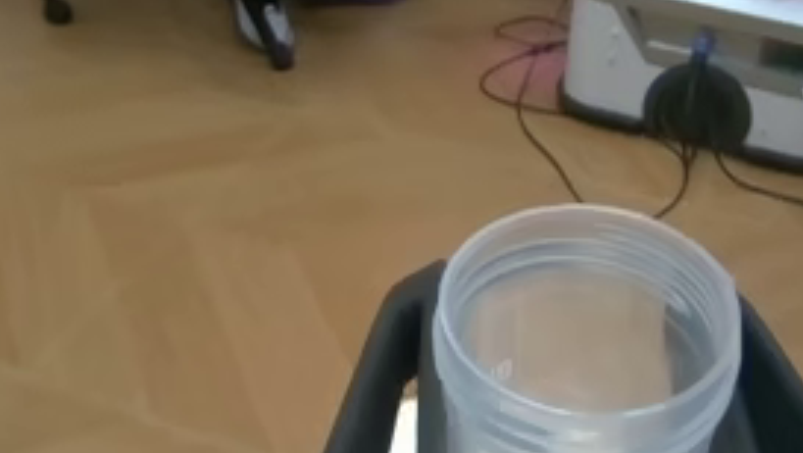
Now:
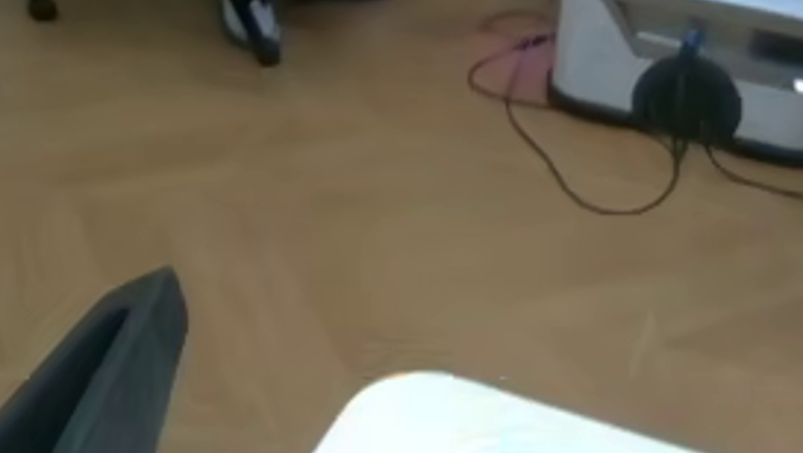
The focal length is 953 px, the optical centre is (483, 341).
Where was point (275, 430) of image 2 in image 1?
[286, 435]
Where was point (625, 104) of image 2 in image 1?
[635, 111]
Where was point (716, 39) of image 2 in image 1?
[726, 48]
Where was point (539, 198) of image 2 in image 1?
[549, 205]
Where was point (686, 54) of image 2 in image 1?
[697, 62]
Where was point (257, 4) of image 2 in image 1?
[271, 9]
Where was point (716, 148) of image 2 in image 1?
[725, 156]
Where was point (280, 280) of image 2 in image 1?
[292, 285]
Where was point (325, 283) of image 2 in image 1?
[336, 289]
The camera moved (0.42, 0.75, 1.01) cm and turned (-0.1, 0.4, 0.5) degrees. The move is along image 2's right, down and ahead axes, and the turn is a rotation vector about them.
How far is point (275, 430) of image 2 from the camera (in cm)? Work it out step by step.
Same point in image 1: (286, 435)
Lens distortion: small
With the camera's turn undone = (286, 435) rotated by (0.1, -0.4, -0.5) degrees = (280, 435)
Disparity in x = 280 - 275 = 5 px, too small to triangulate
Depth by eye ≈ 123.9 cm
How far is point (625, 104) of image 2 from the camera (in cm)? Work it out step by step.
Same point in image 1: (635, 111)
Lens distortion: small
With the camera's turn undone = (635, 111) rotated by (0.1, -0.4, -0.5) degrees = (626, 108)
Disparity in y = 108 - 104 = 4 px, too small to triangulate
Depth by eye ≈ 182.5 cm
